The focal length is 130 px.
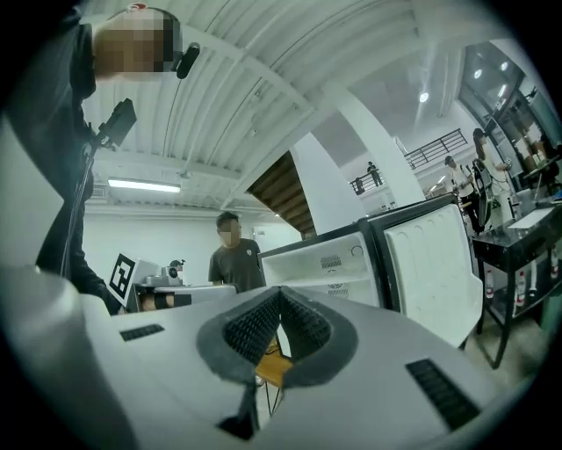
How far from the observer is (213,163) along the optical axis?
212.5cm

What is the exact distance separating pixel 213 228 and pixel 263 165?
2.297m

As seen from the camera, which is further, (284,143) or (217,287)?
(284,143)

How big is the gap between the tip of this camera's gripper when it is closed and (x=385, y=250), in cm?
24.9

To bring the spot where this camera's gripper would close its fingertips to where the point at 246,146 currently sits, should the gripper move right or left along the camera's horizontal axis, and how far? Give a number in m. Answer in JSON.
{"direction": "left", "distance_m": 0.550}

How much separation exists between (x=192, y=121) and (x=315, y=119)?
1577mm

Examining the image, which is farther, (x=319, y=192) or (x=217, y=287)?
(x=319, y=192)

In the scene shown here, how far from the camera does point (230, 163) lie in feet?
7.372

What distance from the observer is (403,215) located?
0.237 m

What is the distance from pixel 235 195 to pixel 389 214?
2.987 meters

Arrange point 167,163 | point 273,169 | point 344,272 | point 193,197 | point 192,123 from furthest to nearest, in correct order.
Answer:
point 193,197, point 273,169, point 167,163, point 192,123, point 344,272

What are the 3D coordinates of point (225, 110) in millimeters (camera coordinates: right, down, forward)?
(-683, -1406, 1289)

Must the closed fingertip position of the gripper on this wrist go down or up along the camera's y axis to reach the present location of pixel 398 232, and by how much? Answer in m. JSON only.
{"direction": "up", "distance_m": 0.034}

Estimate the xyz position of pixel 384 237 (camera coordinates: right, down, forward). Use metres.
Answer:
(0.212, 0.029, 0.231)

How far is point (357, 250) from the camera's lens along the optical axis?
471 millimetres

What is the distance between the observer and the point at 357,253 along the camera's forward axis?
18.51 inches

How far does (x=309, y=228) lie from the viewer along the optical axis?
357.9cm

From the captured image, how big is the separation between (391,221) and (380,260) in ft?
0.289

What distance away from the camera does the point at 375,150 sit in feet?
2.899

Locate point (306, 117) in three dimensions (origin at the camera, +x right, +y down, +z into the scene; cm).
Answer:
(33.0, -131.7, 138.0)

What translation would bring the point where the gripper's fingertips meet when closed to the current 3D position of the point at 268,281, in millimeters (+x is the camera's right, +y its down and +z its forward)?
(-42, 186, 413)

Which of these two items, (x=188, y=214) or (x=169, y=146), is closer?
(x=169, y=146)

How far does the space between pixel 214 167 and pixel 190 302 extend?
2576 millimetres

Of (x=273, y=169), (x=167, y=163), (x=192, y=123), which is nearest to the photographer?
(x=192, y=123)

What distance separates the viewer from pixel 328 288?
0.546 metres

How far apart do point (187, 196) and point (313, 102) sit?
3133 mm

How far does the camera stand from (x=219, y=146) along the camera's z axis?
1.815 m
